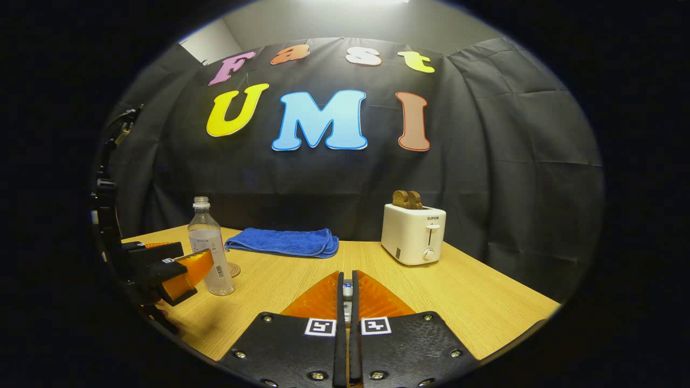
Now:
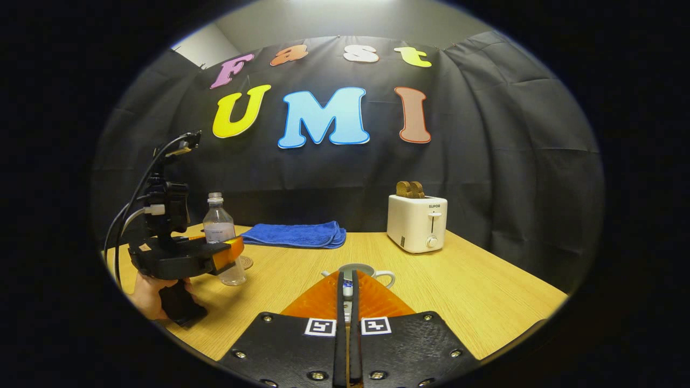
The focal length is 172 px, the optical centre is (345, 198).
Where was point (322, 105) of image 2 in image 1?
[320, 107]
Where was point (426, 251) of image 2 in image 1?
[422, 263]
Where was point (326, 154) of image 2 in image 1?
[322, 159]
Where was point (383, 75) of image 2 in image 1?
[385, 79]
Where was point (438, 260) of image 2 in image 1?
[434, 273]
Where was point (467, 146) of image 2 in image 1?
[466, 155]
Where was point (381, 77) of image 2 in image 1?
[382, 81]
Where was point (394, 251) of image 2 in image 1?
[388, 263]
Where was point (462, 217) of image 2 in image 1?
[458, 228]
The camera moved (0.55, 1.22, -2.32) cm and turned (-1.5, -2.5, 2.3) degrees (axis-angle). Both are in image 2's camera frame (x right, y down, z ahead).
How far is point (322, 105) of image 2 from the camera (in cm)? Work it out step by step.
In image 1: (320, 107)
Lens distortion: too large to triangulate
Estimated depth: about 60.0 cm
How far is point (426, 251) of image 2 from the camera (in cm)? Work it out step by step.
In image 1: (422, 263)
Lens distortion: too large to triangulate
Estimated depth: about 41.0 cm
